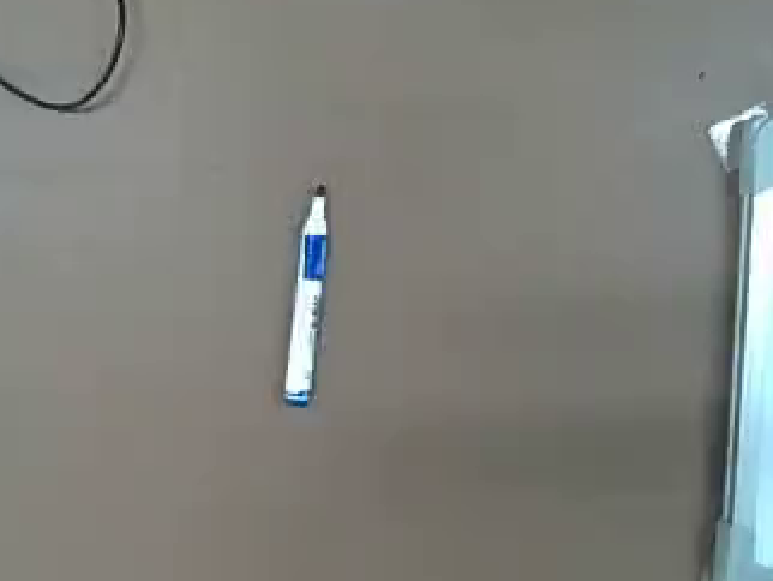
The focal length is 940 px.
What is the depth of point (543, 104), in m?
0.569
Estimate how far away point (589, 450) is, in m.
0.589
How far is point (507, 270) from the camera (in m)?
0.580
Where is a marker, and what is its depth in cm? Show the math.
Pixel: (306, 291)
Edges: (297, 404), (320, 189)
Apparent size = √((320 - 297)² + (404 - 189)²) = 216 px
Actual size ≈ 13.4 cm
Depth = focal length · actual size / apparent size = 940 · 13.4 / 216 = 58.3 cm
